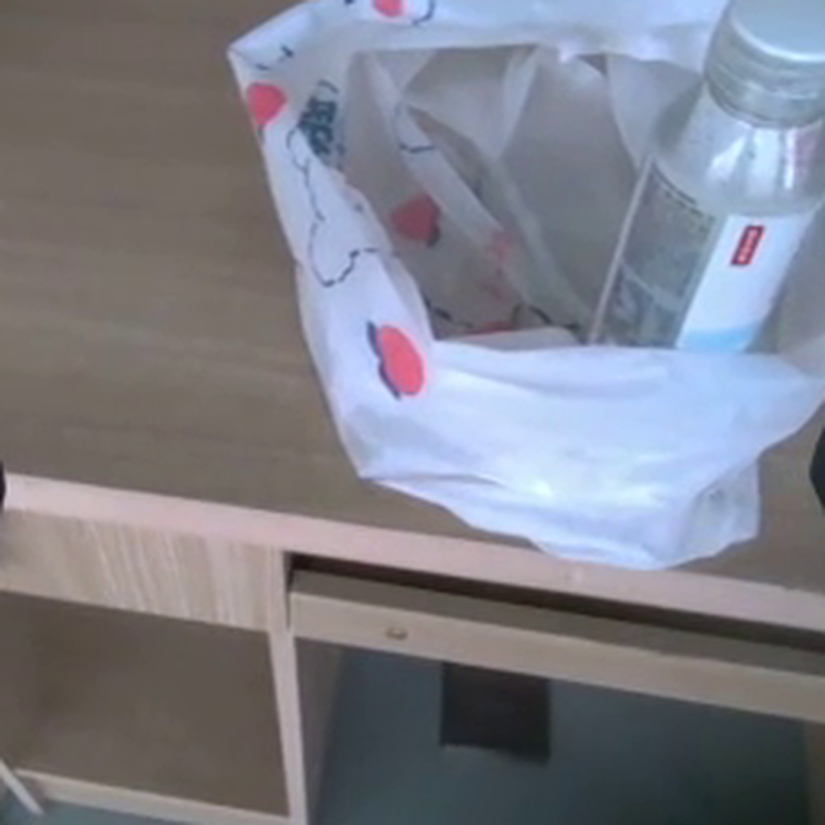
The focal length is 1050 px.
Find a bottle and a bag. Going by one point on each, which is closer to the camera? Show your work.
Bottle: at (746, 141), depth ≈ 30.0 cm
Bag: at (466, 81), depth ≈ 54.6 cm
Compare the depths: 30.0 < 54.6
Answer: bottle
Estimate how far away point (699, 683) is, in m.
0.531
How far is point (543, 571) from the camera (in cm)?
42.6
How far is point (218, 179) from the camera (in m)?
0.537
